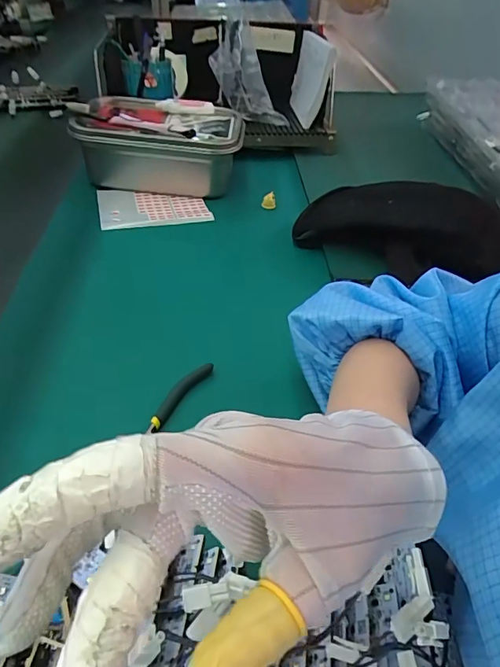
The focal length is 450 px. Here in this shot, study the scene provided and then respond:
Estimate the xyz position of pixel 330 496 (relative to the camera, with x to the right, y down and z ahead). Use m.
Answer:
(0.025, 0.051, 0.141)

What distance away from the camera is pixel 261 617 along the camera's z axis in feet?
0.422

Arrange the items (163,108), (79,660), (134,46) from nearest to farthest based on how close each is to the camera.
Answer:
(79,660)
(163,108)
(134,46)

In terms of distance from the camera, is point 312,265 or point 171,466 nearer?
point 171,466

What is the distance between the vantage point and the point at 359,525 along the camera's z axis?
0.145 metres

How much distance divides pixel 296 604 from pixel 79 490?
7.1 cm

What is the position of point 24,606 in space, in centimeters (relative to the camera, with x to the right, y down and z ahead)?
(-6.7, 8.1, 13.5)

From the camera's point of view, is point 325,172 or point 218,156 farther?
point 325,172

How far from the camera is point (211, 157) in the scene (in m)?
0.642

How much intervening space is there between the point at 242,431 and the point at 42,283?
0.505m

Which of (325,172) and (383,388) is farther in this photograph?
(325,172)

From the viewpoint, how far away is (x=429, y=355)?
0.977 feet

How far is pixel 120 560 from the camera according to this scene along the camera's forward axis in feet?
0.427

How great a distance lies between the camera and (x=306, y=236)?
0.593 meters

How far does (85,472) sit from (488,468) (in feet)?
0.764

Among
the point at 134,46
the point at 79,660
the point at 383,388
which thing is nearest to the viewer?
the point at 79,660

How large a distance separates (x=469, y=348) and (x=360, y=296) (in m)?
0.083

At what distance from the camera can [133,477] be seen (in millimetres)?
124

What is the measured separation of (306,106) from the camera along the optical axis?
0.832m

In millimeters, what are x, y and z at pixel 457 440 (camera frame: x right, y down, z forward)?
(126, 65, 275)

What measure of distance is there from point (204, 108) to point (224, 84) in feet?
0.331

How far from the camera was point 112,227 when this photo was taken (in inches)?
24.14

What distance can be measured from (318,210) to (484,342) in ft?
1.065
